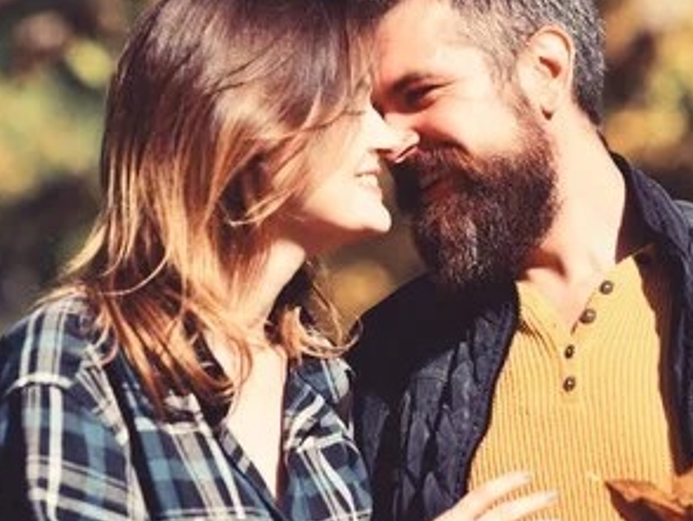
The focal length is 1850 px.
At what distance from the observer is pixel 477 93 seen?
331cm

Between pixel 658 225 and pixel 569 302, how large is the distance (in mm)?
231

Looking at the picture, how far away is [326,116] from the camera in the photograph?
2903 mm

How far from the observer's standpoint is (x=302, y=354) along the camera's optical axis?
10.1ft

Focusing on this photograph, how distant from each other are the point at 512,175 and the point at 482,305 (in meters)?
0.24

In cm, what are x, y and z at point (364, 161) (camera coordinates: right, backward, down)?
(3, -302, -16)

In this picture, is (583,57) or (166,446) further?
(583,57)

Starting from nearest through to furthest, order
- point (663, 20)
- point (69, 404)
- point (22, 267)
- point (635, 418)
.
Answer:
1. point (69, 404)
2. point (635, 418)
3. point (663, 20)
4. point (22, 267)

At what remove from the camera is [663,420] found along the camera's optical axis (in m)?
3.00

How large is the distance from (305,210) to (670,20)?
488cm

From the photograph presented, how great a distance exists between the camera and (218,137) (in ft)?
9.24

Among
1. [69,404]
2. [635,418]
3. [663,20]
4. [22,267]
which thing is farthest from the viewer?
[22,267]

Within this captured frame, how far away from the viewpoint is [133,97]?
9.40 feet

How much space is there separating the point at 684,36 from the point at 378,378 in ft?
15.4

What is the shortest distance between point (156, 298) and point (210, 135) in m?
0.26

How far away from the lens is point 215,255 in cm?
291

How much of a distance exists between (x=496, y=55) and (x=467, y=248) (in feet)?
1.21

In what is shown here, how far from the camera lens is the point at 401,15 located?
11.1ft

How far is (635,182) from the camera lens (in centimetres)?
328

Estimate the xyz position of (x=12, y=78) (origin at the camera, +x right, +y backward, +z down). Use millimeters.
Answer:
(-1487, -8340, -812)

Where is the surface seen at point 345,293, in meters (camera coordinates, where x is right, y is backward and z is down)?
(0.00, -8.32, 0.15)

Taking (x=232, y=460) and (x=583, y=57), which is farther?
(x=583, y=57)

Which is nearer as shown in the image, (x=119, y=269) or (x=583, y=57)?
(x=119, y=269)
